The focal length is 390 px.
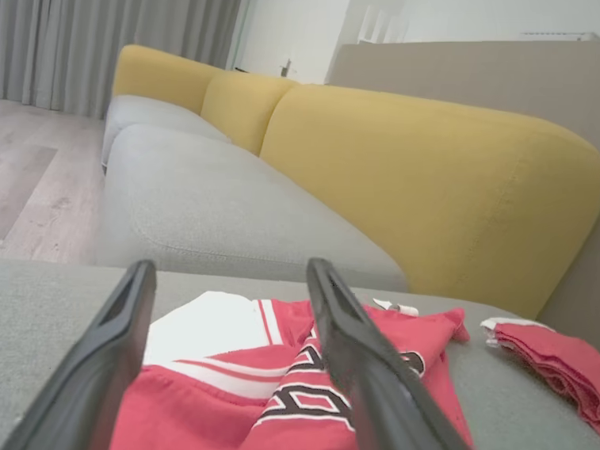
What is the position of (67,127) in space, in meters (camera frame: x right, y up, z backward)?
(-1.639, 0.701, -2.522)

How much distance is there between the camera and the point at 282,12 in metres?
2.54

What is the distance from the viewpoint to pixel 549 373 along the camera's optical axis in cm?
41.9

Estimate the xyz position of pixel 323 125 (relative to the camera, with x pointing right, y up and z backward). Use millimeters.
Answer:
(70, 319, -1288)

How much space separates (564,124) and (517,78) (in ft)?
0.64

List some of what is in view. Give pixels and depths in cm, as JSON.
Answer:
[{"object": "yellow backrest", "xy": [418, 177], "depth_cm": 89.6}]

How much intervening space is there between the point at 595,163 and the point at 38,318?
944mm

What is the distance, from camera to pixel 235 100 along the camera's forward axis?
204.3cm

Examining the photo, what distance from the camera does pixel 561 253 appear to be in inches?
33.60

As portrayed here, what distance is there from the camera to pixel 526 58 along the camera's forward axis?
1.08 m

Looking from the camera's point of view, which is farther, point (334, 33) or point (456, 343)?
point (334, 33)

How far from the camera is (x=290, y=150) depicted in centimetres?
144.8

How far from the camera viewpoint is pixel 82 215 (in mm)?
1293

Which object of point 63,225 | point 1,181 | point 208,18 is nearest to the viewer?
point 63,225

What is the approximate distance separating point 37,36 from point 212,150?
2710 millimetres

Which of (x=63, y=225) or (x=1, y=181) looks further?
(x=1, y=181)

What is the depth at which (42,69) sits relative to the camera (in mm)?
2865

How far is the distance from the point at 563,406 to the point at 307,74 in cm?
196.6
